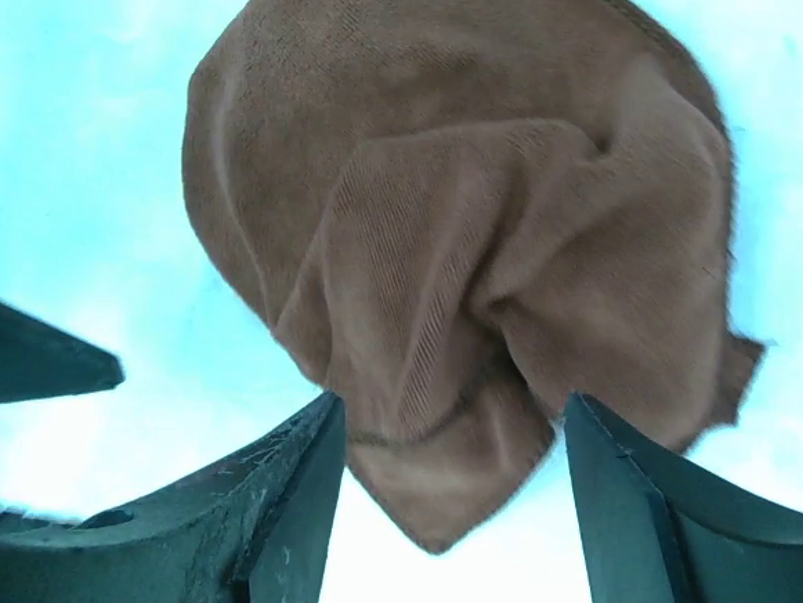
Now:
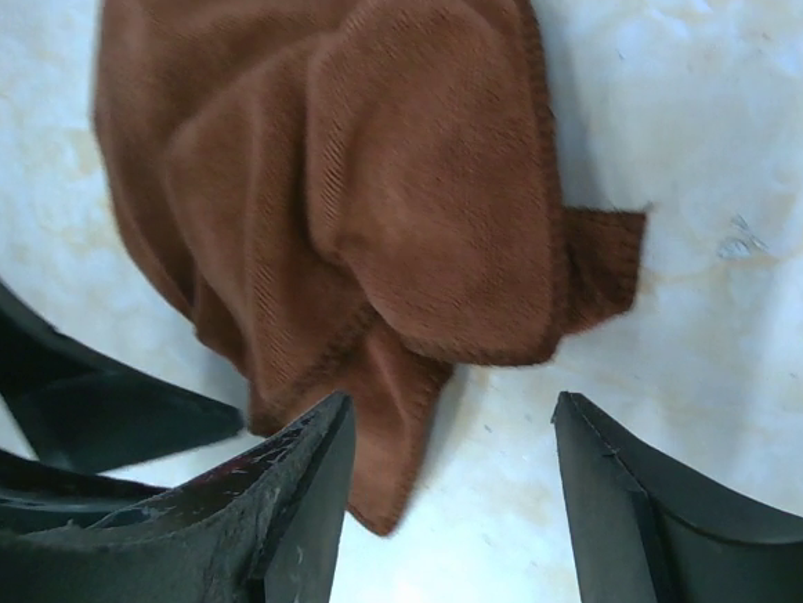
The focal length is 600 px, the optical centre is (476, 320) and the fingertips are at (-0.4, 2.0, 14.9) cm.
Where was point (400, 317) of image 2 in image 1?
[548, 389]
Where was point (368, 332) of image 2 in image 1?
[487, 384]
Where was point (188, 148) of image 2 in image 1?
[371, 171]
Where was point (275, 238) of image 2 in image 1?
[454, 295]
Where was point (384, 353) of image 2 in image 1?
[501, 406]
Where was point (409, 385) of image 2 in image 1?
[526, 441]
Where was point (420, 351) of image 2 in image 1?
[550, 419]
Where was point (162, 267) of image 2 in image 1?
[254, 258]
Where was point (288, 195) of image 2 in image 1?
[477, 261]
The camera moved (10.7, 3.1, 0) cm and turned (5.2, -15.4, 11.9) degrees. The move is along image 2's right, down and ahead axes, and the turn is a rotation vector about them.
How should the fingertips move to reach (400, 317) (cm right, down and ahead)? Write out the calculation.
Match in image 1: (548, 389)
Lens distortion: small
Corrected for the turn = (548, 389) rotated by (-5.2, 15.4, -11.9) degrees = (743, 417)
Parallax in x = 743 - 400 = 343 px
Pixels from centre = 743 - 476 = 267 px
Depth = (focal length · move right - pixels from centre · move ahead) / parallax = (600 · 10.7 - 267 · 0) / 343 = (6420 - 0) / 343 = 6420 / 343 = 18.7 cm
Right of the camera = (x - centre x) · depth / focal length = (400 - 476) · 18.7 / 600 = -2.4 cm
Down from the camera = (y - centre y) · depth / focal length = (317 - 320) · 18.7 / 600 = -0.1 cm
Offset = (right, down, depth) - fingertips = (-2.4, -0.1, 18.7) - (-0.4, 2.0, 14.9) = (-2.0, -2.1, 3.8) cm
If I closed now, would that point be between the fingertips? no
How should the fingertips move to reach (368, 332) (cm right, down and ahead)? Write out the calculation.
Match in image 1: (487, 384)
Lens distortion: small
Corrected for the turn = (487, 384) rotated by (-5.2, 15.4, -11.9) degrees = (673, 423)
Parallax in x = 673 - 368 = 305 px
Pixels from centre = 673 - 476 = 197 px
Depth = (focal length · move right - pixels from centre · move ahead) / parallax = (600 · 10.7 - 197 · 0) / 305 = (6420 - 0) / 305 = 6420 / 305 = 21.0 cm
Right of the camera = (x - centre x) · depth / focal length = (368 - 476) · 21.0 / 600 = -3.8 cm
Down from the camera = (y - centre y) · depth / focal length = (332 - 320) · 21.0 / 600 = 0.4 cm
Offset = (right, down, depth) - fingertips = (-3.8, 0.4, 21.0) - (-0.4, 2.0, 14.9) = (-3.4, -1.6, 6.1) cm
If I closed now, would that point be between the fingertips? no
